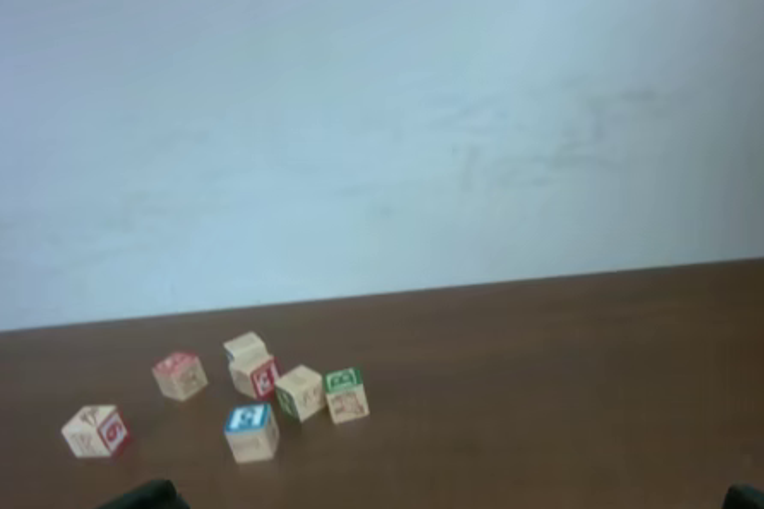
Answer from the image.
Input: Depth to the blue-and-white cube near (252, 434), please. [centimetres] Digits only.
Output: 41.1
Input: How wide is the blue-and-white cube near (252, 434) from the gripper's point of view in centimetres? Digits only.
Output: 3.7
